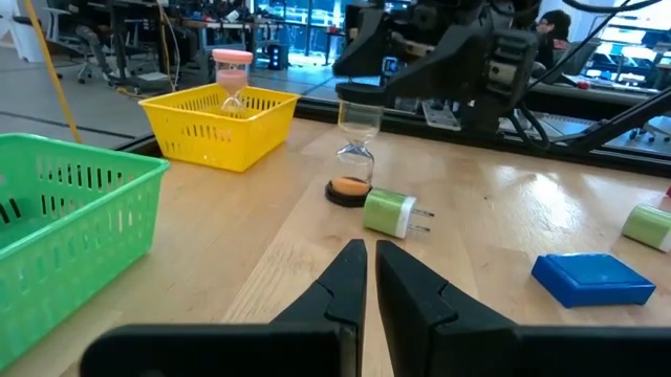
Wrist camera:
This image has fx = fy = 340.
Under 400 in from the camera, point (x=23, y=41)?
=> Yes.
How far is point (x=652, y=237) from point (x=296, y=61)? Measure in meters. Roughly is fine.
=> 4.51 m.
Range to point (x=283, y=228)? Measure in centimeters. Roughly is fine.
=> 25 cm.
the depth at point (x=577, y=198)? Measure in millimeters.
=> 371 mm.
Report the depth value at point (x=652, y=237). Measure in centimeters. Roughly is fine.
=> 28 cm.
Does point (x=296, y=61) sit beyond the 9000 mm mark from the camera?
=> No.
